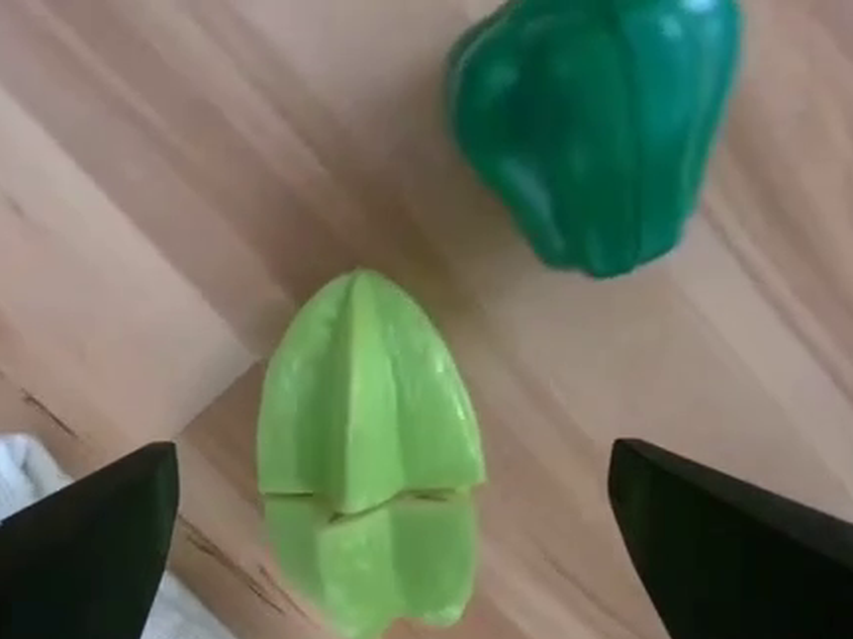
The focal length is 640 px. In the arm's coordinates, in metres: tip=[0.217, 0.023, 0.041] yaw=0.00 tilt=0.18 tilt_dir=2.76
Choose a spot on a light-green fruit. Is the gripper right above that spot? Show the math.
Light-green fruit: pixel (369, 456)
Spot straight below the gripper: (411, 418)
Gap right in the image ~ -0.008 m
Gap up in the image ~ -0.006 m
Image right, in the arm's axes = (cos(yaw), sin(yaw)) = (cos(0.00), sin(0.00)) = (1.000, 0.000)
Image up, in the arm's axes = (-sin(yaw), cos(yaw)) = (0.000, 1.000)
Move = gap right * image right + gap up * image up = -0.008 * (1.000, 0.000) + (-0.006) * (0.000, 1.000) = (-0.008, -0.006) m
Target = tip + move = (0.217, 0.023) + (-0.008, -0.006) = (0.209, 0.017) m
Length of the move = sqrt((-0.008)**2 + (-0.006)**2) = 0.010 m
Lined up (within 0.02 m)? 0.010 < 0.02, so yes
